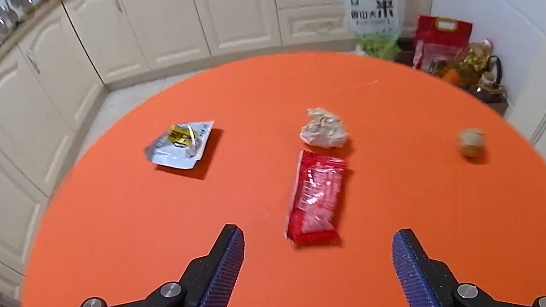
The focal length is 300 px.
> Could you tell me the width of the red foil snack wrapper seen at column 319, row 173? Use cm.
3.2
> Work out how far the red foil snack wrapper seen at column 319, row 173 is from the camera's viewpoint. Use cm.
22.1
